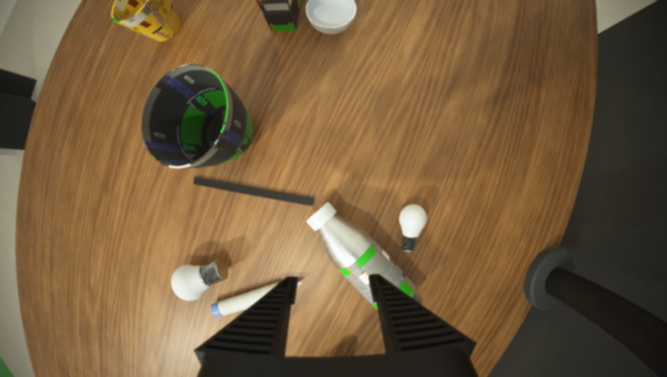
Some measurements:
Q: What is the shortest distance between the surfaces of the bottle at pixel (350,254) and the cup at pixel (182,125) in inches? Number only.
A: 3.8
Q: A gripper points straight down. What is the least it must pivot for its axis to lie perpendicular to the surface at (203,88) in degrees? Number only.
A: 83
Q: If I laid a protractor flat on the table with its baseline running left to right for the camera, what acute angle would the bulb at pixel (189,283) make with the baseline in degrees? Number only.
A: 25
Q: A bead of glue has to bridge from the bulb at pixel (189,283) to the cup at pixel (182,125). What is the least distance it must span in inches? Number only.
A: 4.3
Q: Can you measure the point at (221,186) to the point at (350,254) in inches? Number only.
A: 6.6
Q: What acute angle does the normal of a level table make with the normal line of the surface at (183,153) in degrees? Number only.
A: 83
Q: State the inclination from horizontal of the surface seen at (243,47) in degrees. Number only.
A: 0
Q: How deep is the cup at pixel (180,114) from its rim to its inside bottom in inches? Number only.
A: 4.2
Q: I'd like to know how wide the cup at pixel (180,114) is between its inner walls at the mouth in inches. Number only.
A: 3.4
